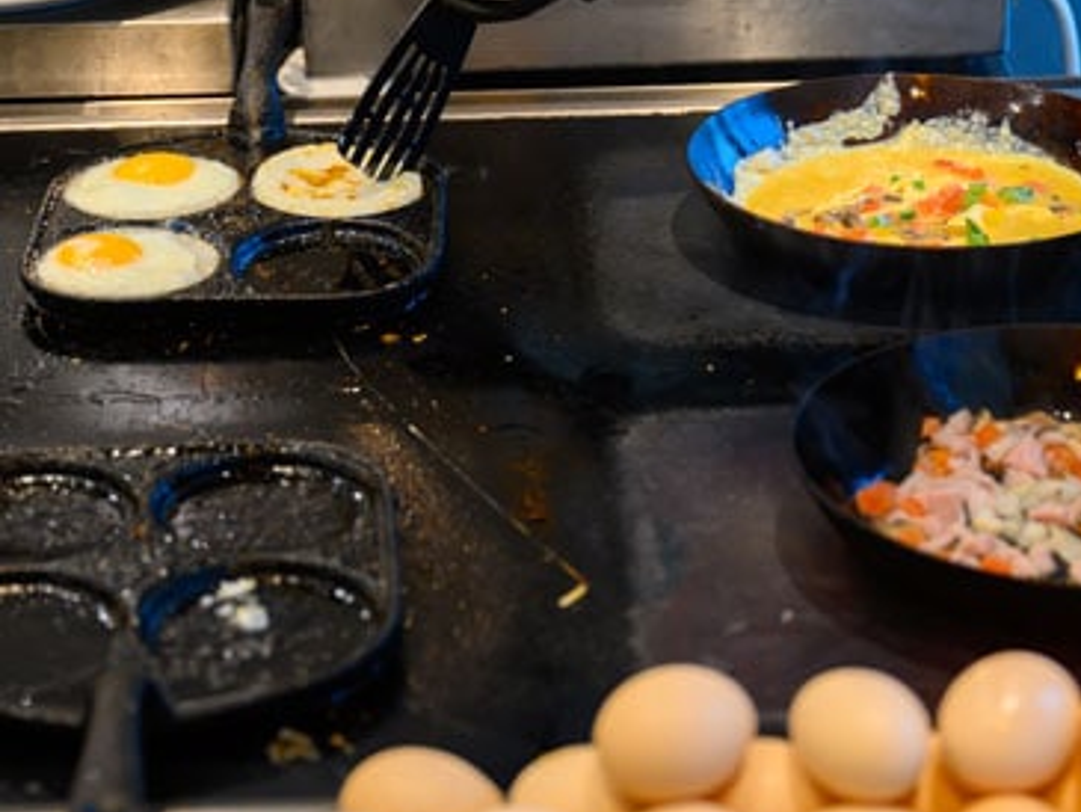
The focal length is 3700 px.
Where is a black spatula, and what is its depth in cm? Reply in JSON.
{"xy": [460, 13], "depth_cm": 196.6}
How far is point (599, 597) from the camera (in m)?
1.700
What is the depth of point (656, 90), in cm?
219.5
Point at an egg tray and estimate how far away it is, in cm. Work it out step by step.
Location: (265, 253)
Edges: (22, 259), (442, 253)
Apparent span = sqrt((442 - 22)^2 + (259 - 253)^2) = 420 px
Physical span ≈ 22.3 cm
Distance = focal length * physical span / apparent span = 3700 * 22.3 / 420 = 196.5 cm
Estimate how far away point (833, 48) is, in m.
2.225
